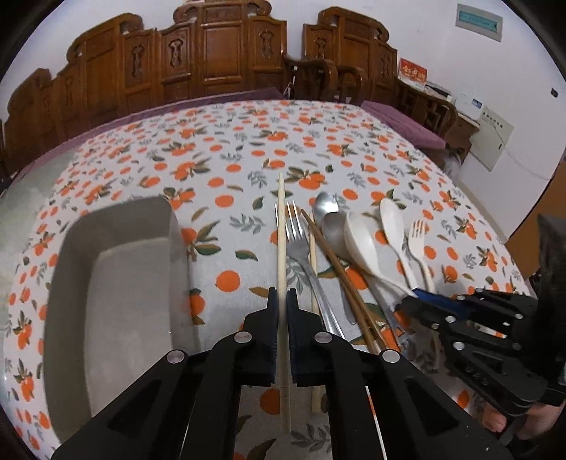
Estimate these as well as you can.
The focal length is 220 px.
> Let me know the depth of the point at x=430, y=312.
13.4 cm
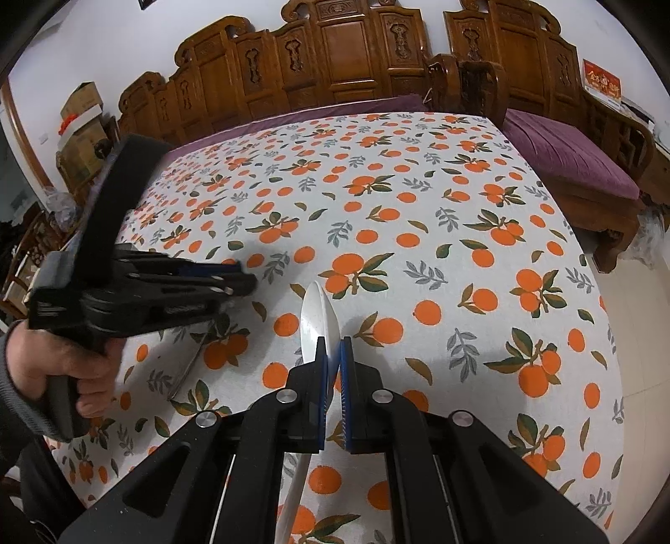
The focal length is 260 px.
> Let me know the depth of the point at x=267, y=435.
6.1 cm
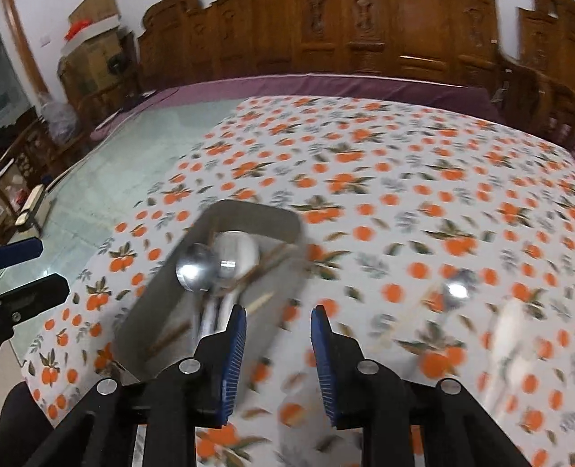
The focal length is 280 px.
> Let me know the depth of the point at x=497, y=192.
32.0 cm
